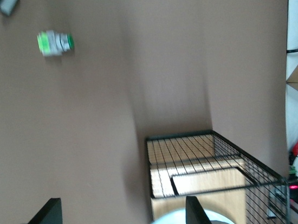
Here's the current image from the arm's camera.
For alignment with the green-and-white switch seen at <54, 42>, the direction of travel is left.
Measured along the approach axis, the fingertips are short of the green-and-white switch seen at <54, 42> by 27.0 cm.
